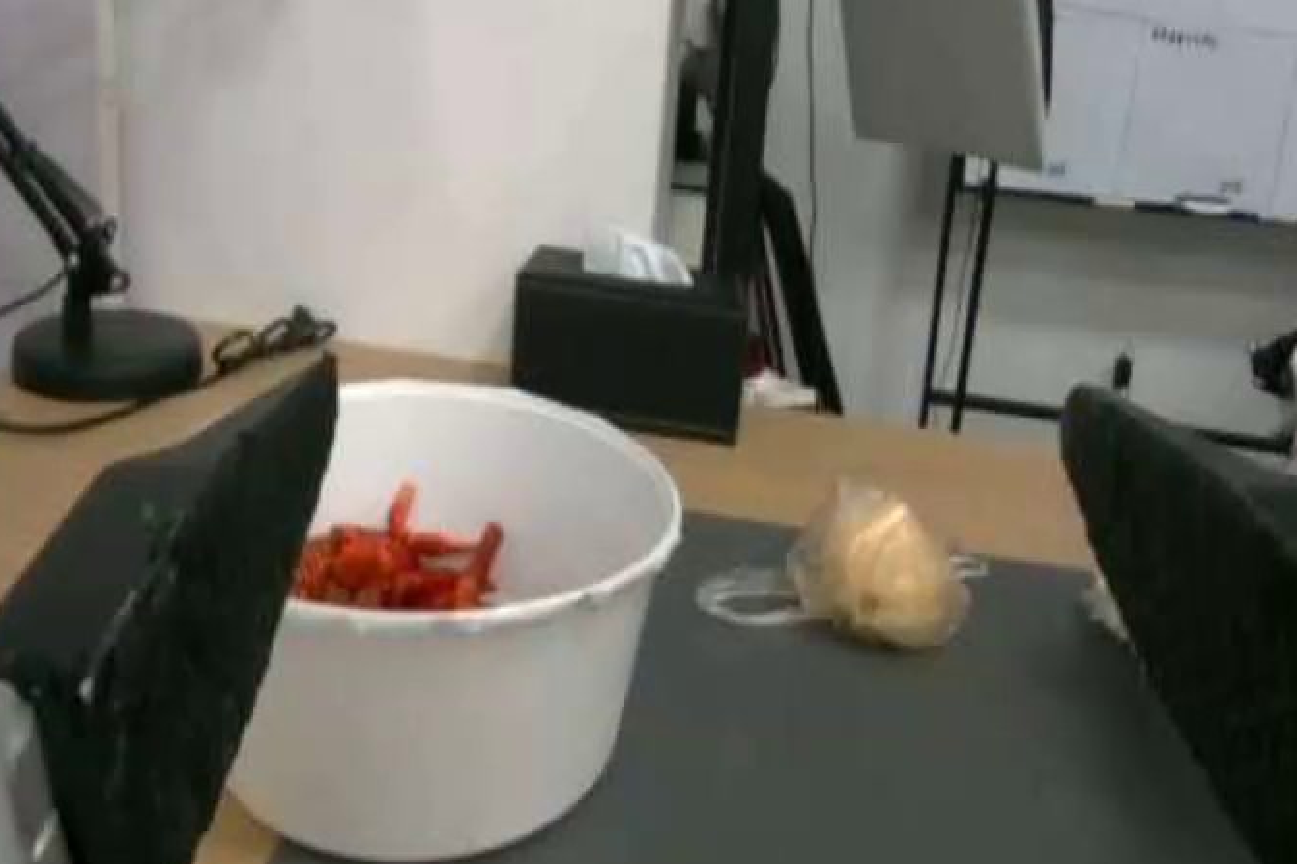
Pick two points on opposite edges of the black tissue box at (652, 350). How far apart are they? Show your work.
Real size ≈ 19.0 cm
Endpoints: (515, 322), (741, 368)
Apparent size = √((741 - 515)² + (368 - 322)²) = 231 px
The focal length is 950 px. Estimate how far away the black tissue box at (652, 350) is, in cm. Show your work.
Distance from the camera = focal length · real size / apparent size = 950 · 19.0 / 231 = 78.1 cm
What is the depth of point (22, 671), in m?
0.076
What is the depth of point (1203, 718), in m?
0.097
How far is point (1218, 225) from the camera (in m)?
2.836
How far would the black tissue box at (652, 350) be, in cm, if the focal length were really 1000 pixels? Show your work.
Distance from the camera = focal length · real size / apparent size = 1000 · 19.0 / 231 = 82.3 cm
